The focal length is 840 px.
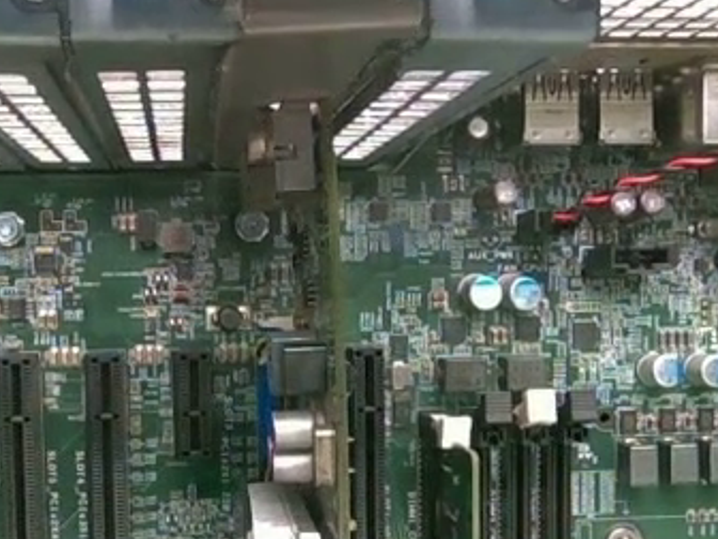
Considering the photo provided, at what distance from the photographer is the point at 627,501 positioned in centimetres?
22.1

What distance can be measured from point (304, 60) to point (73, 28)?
0.096 ft

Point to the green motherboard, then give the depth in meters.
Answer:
(133, 270), 0.198 meters

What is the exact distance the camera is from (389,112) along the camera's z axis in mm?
142

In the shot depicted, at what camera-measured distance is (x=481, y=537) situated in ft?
0.64

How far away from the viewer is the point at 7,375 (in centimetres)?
18.9

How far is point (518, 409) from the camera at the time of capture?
0.654 feet

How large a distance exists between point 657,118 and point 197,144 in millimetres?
111

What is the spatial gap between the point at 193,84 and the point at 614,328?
0.14 metres

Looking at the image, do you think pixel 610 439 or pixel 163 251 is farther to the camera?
pixel 610 439

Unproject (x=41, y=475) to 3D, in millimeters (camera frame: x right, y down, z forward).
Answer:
(-76, 49, 191)

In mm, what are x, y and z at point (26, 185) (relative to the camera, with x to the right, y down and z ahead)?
(-79, -20, 193)

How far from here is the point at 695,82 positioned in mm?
199

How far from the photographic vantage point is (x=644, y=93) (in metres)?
0.21

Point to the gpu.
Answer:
(298, 507)

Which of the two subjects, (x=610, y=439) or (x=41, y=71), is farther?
(x=610, y=439)

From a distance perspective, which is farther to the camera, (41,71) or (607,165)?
(607,165)

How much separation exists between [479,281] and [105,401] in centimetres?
9.5

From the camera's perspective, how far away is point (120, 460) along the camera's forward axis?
19.5 cm
